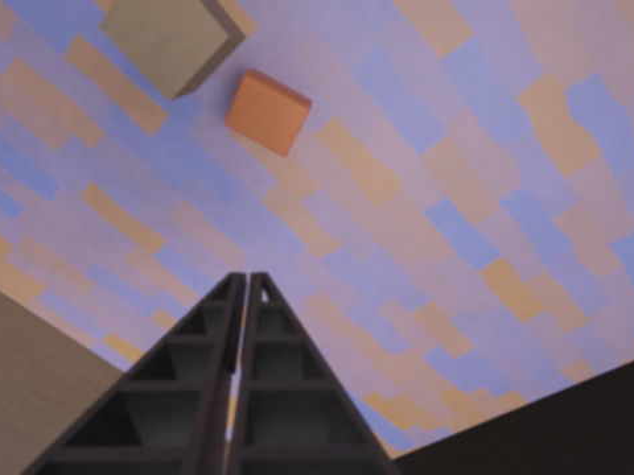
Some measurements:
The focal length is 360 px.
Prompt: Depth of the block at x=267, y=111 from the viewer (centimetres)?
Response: 18.2 centimetres

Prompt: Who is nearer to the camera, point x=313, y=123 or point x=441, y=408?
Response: point x=313, y=123

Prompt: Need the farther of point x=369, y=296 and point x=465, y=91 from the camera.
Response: point x=369, y=296

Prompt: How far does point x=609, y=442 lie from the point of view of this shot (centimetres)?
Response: 37.8 centimetres

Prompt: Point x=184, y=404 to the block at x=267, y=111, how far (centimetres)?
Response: 15.4 centimetres

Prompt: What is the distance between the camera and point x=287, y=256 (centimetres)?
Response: 25.9 centimetres

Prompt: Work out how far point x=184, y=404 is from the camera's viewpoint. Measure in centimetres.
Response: 5.9 centimetres

